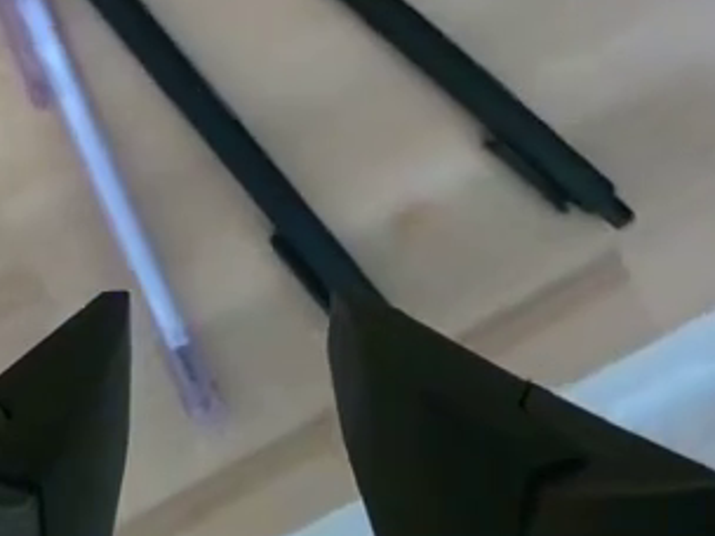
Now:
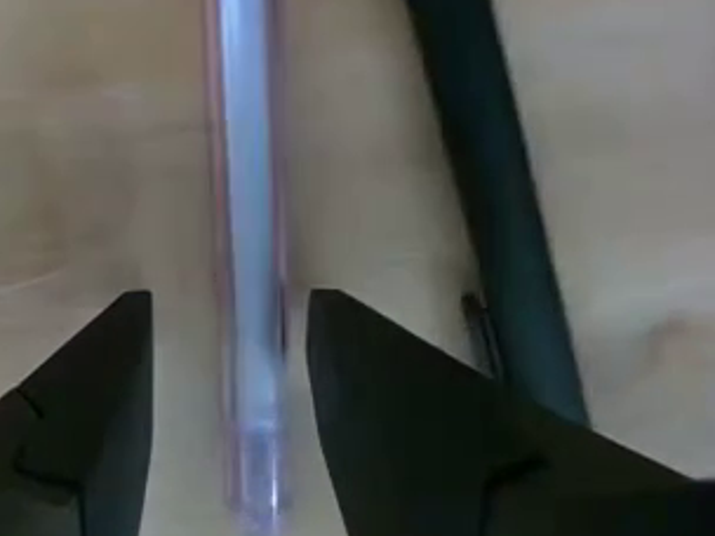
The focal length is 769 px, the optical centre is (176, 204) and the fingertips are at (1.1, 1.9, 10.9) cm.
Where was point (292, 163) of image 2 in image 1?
[142, 196]
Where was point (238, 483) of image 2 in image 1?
[182, 387]
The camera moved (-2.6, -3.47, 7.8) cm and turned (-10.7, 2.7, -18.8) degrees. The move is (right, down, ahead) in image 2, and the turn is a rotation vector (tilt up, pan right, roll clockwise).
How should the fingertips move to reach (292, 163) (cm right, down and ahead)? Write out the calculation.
Same point in image 1: (142, 196)
Lens distortion: small
Corrected for the turn = (142, 196) rotated by (10.7, -2.7, 18.8) degrees = (133, 36)
Parallax in x = 133 − 292 = -159 px
Pixels from centre = 133 − 176 = -43 px
Depth = (focal length × move right − pixels from centre × move ahead) ÷ parallax = (769 × (-2.6) − (-43) × 7.8) ÷ (-159) = (-1999.4 − (-335.4)) ÷ (-159) = -1664 ÷ (-159) = 10.5 cm
Right of the camera = (x − centre x) × depth ÷ focal length = (292 − 176) × 10.5 ÷ 769 = 1.6 cm
Down from the camera = (y − centre y) × depth ÷ focal length = (163 − 204) × 10.5 ÷ 769 = -0.6 cm
From the fingertips = (right, down, depth) − fingertips = (1.6, -0.6, 10.5) − (1.1, 1.9, 10.9) = (0.5, -2.5, -0.4) cm
Between the fingers? no
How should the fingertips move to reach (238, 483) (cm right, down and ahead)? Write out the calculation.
Same point in image 1: (182, 387)
Lens distortion: small
Corrected for the turn = (182, 387) rotated by (10.7, -2.7, 18.8) degrees = (112, 229)
Parallax in y = 229 − 483 = -254 px
Pixels from centre = 229 − 204 = 25 px
Depth = (focal length × move down − pixels from centre × move ahead) ÷ parallax = (769 × (-3.47) − 25 × 7.8) ÷ (-254) = (-2668.43 − 195) ÷ (-254) = -2863.43 ÷ (-254) = 11.3 cm
Right of the camera = (x − centre x) × depth ÷ focal length = (238 − 176) × 11.3 ÷ 769 = 0.9 cm
Down from the camera = (y − centre y) × depth ÷ focal length = (483 − 204) × 11.3 ÷ 769 = 4.1 cm
From the fingertips = (right, down, depth) − fingertips = (0.9, 4.1, 11.3) − (1.1, 1.9, 10.9) = (-0.2, 2.2, 0.4) cm
Between the fingers? no
